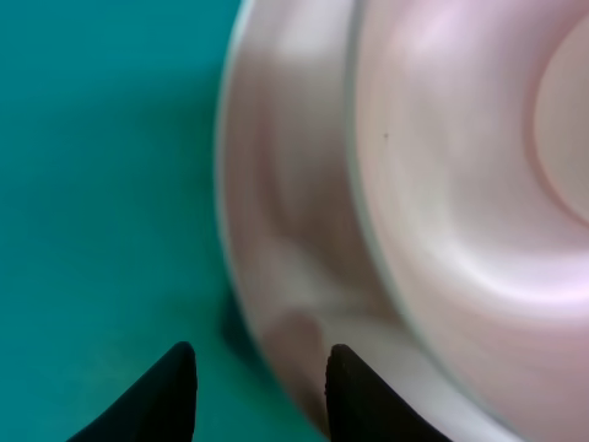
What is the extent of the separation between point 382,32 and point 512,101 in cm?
3.9

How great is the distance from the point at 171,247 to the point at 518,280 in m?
0.097

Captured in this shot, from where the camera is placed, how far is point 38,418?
0.114 m

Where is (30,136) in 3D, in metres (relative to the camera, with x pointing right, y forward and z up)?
(-0.076, 0.107, 0.024)

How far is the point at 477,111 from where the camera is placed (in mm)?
111

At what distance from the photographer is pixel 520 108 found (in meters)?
0.111

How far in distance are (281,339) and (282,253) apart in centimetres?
2.5

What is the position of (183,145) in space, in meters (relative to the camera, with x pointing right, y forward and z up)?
(-0.031, 0.109, 0.021)

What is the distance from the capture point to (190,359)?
90 mm

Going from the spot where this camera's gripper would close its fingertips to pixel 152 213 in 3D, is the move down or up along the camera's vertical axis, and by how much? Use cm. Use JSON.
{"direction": "up", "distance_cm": 3.7}

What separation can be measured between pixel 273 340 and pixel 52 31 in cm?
10.7

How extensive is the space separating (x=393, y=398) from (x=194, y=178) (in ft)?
0.243

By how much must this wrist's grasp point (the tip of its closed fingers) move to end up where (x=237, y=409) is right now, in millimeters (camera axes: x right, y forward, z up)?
(-8, 22, -21)

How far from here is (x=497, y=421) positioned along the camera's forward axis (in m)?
0.117

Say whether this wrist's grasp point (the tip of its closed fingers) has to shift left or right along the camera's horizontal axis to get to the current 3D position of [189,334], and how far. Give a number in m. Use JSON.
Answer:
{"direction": "left", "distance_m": 0.022}

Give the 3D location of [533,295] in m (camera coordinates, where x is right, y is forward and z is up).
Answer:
(0.065, 0.115, -0.020)

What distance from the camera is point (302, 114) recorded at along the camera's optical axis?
108 mm

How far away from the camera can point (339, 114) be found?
10.8 cm

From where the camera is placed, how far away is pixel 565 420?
117 millimetres

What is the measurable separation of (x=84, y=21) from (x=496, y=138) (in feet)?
0.385

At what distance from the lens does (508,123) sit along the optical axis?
0.366 feet

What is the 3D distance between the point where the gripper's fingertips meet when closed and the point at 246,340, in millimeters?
21
